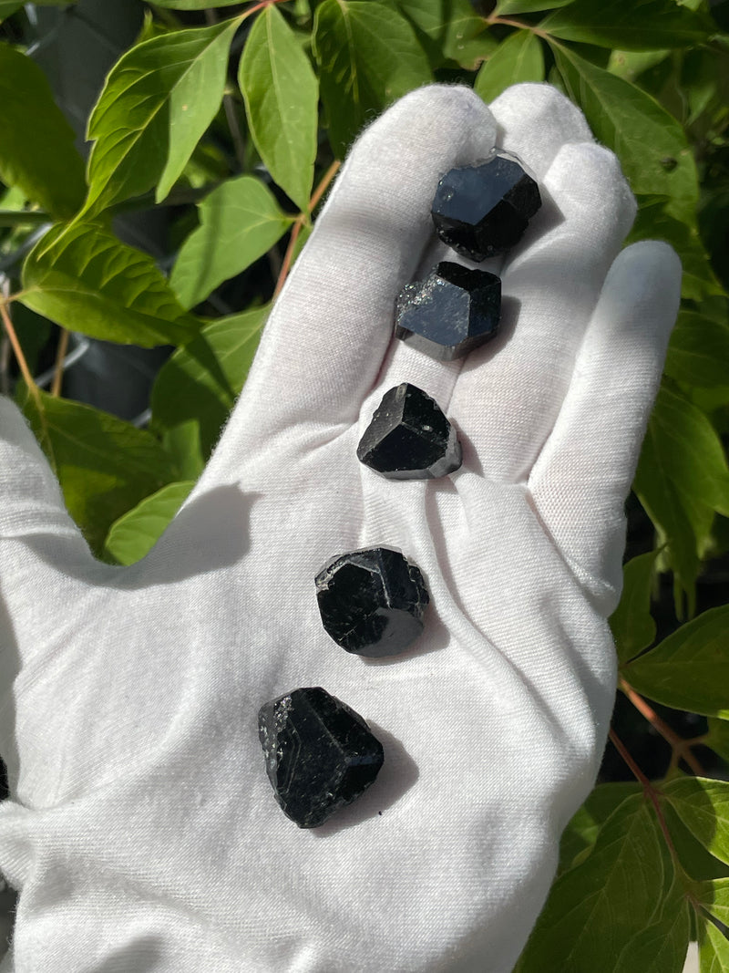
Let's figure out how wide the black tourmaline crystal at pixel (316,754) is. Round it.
1 in
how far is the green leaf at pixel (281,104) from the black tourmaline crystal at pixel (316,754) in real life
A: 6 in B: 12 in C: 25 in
A
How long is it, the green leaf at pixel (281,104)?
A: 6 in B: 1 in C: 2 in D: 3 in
C
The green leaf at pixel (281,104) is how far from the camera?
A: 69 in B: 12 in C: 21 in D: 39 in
B
